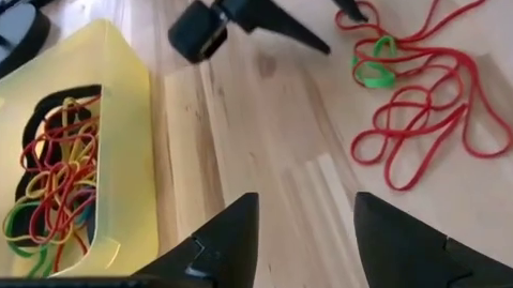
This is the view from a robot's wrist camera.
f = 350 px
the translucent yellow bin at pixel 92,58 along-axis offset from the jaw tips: 27.6 cm.
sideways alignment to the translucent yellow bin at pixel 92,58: 21.0 cm left.
